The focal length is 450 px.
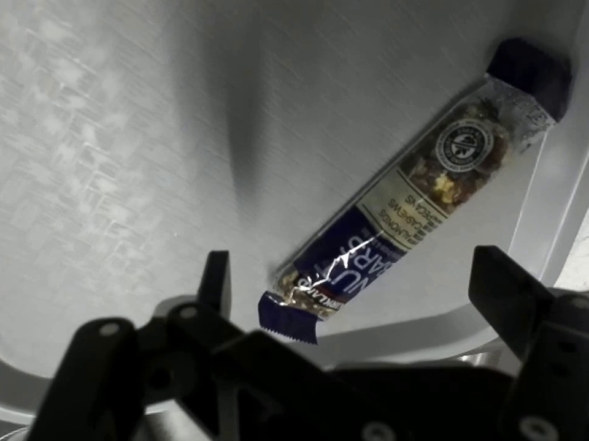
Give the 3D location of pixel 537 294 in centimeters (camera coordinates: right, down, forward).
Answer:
(6.5, 2.0, 12.6)

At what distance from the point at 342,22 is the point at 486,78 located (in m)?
0.061

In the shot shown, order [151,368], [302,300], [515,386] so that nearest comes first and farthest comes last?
[515,386]
[151,368]
[302,300]

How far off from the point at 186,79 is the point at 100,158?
0.150 feet

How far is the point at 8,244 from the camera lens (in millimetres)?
178

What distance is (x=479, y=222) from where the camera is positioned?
0.225 metres

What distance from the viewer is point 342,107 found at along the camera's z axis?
172 millimetres

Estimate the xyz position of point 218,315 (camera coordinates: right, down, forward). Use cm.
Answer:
(-1.9, 2.4, 11.0)

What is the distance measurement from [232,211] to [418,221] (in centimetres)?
7.8

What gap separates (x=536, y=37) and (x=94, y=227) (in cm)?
18.7

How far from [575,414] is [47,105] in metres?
0.165

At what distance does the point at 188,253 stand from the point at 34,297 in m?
0.073

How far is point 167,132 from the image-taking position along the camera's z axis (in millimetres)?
164

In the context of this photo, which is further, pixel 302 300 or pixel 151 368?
pixel 302 300

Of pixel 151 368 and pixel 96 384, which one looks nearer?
pixel 96 384

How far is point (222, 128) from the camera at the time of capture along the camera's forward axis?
16.7 centimetres

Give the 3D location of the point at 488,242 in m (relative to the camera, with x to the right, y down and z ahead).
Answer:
(0.098, 0.011, 0.235)

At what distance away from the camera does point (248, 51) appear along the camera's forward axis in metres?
0.152

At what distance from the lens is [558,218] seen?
0.716 ft

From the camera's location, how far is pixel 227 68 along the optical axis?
0.507 feet

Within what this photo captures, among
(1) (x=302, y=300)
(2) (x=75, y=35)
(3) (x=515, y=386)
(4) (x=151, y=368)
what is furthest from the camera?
(1) (x=302, y=300)

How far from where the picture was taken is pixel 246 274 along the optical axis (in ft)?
0.701

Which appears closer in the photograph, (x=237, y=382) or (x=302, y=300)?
(x=237, y=382)
